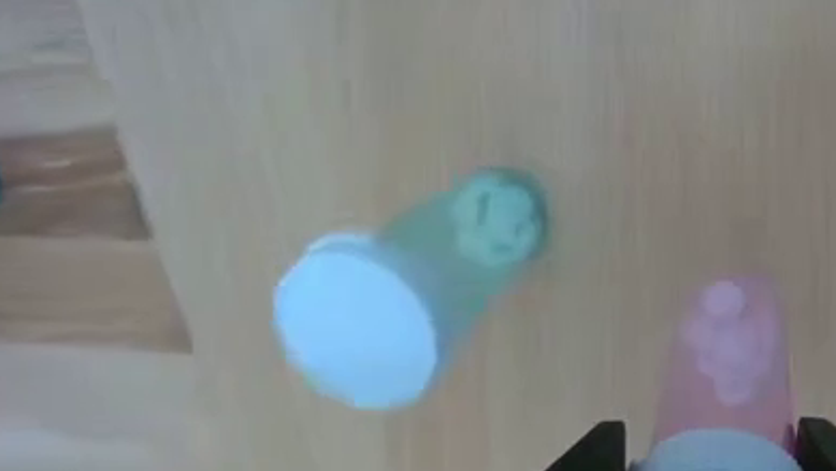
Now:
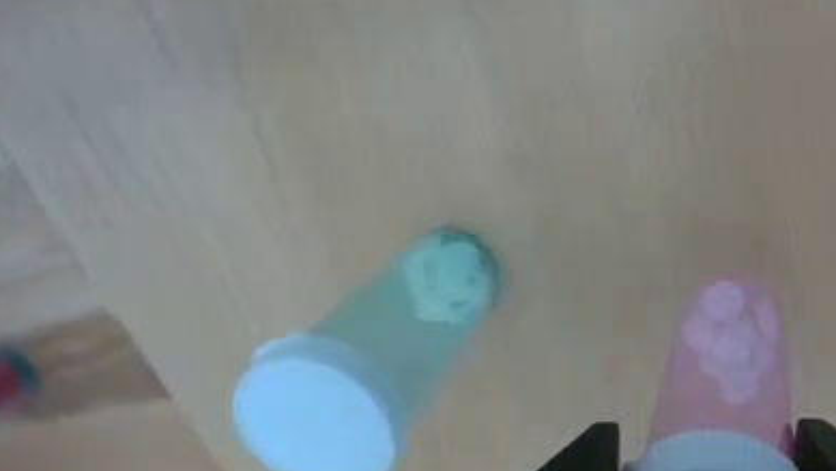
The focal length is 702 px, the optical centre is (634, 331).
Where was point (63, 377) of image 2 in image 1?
[28, 193]
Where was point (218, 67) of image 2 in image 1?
out of view
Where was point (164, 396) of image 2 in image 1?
[143, 240]
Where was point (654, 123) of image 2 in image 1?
[748, 27]
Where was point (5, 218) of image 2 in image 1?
[6, 1]
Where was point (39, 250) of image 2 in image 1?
[37, 46]
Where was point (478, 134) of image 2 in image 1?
out of view
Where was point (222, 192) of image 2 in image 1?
[267, 2]
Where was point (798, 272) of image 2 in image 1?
out of view
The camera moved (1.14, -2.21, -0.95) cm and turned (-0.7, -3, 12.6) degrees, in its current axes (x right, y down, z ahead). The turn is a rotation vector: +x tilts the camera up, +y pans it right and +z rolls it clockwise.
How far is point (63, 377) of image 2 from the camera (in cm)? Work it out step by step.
Same point in image 1: (28, 193)
Lens distortion: too large to triangulate
Estimated depth ≈ 25.6 cm
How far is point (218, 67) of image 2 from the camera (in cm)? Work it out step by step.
Same point in image 1: out of view, so can't triangulate
Estimated depth ≈ 14.9 cm
